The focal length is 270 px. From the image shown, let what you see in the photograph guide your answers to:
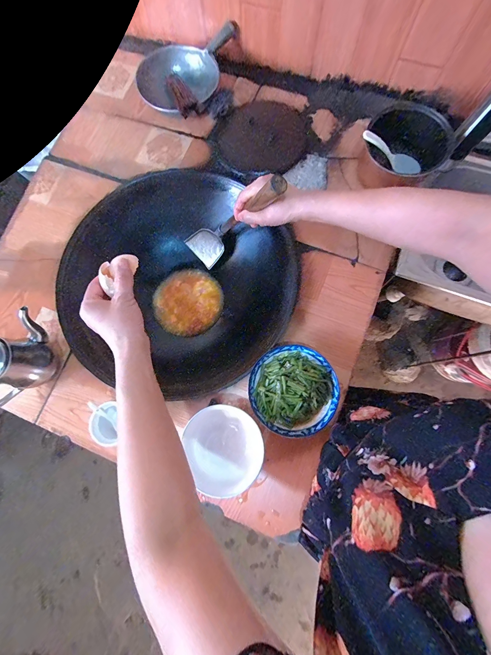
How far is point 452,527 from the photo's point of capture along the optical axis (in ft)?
0.57

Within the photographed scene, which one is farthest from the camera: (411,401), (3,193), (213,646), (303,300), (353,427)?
(3,193)

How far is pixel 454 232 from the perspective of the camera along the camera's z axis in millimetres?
292

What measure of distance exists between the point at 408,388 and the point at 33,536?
1.88m

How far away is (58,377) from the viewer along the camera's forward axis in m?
0.59

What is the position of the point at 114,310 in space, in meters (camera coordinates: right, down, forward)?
(-0.165, -0.021, 0.336)

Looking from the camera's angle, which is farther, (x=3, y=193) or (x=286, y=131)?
(x=3, y=193)

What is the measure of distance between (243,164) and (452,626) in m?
0.77

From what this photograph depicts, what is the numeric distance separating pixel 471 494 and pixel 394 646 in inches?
3.89

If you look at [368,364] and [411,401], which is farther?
[368,364]

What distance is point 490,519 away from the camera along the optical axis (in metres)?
0.16

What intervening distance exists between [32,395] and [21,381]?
68mm

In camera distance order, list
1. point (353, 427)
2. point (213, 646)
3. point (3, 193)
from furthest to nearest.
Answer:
point (3, 193), point (353, 427), point (213, 646)

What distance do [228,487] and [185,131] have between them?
846 millimetres

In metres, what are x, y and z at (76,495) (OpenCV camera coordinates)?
(-0.804, 0.799, 1.263)

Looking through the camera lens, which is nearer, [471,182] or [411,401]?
[411,401]

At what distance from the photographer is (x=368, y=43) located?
2.010 feet

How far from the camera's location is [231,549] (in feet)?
3.57

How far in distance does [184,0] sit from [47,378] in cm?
95.1

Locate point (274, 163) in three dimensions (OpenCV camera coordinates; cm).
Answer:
(7.1, -39.7, 64.4)

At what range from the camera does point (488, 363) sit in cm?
90.6

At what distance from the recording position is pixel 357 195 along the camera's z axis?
34.9cm

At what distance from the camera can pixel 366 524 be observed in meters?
0.20
